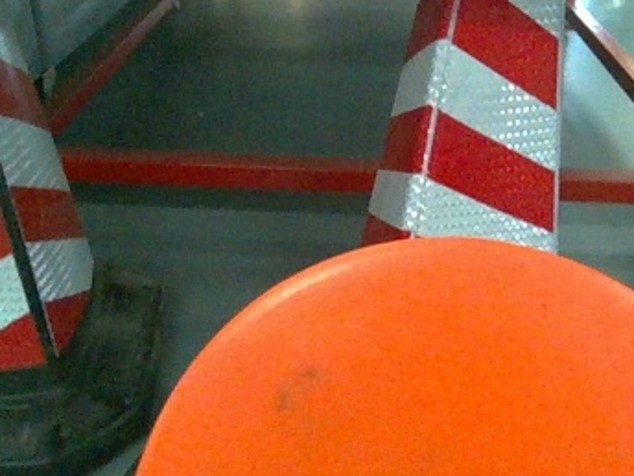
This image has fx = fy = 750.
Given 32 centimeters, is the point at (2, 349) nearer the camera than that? no
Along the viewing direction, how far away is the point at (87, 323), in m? 0.894 meters
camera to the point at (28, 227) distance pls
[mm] 753 millimeters
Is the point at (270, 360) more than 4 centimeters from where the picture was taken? yes
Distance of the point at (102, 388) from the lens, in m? 0.830 meters
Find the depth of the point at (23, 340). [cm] 77.5 centimeters
